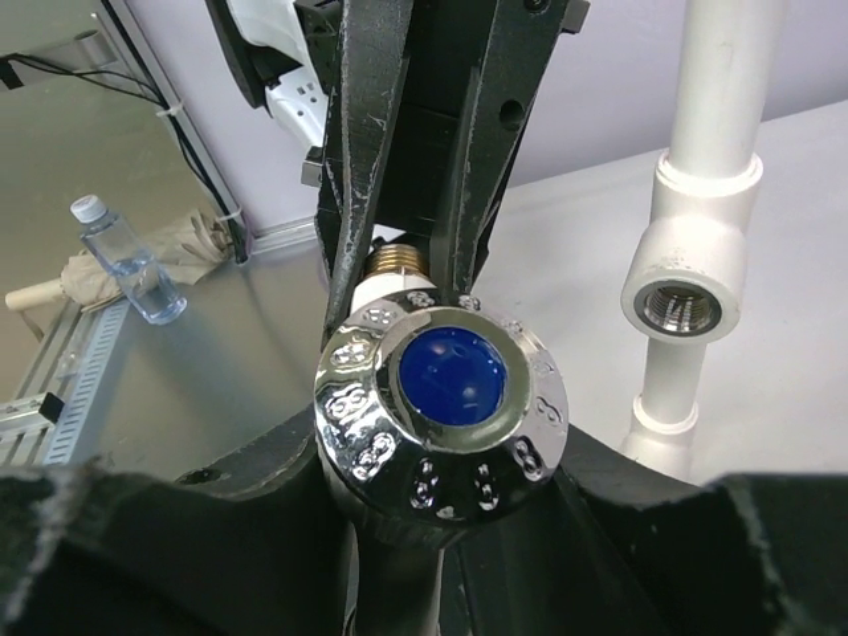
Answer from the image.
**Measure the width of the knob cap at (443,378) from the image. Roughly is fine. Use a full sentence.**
To grasp the knob cap at (443,378), the gripper must open about 5 cm.

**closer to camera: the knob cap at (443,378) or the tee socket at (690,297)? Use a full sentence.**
Of the two, the knob cap at (443,378) and the tee socket at (690,297), the one nearest the camera is the knob cap.

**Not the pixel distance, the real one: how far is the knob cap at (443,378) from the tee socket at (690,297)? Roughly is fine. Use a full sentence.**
The 3D distance between the knob cap at (443,378) and the tee socket at (690,297) comes to 13 cm.

